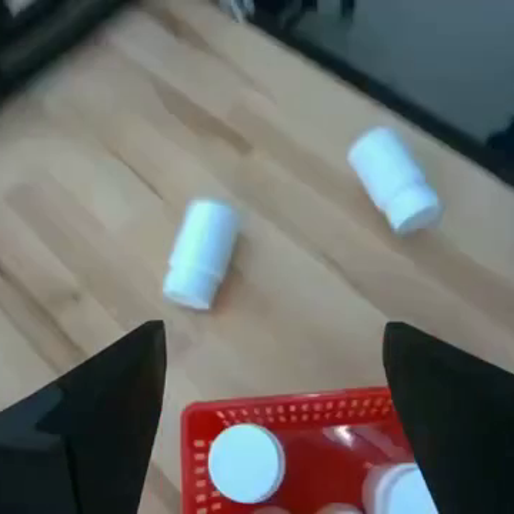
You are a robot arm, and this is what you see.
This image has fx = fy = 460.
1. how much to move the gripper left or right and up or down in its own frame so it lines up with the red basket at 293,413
0.023 meters right / 0.119 meters down
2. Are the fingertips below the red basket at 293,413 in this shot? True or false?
false
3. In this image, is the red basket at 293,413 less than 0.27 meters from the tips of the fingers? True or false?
true
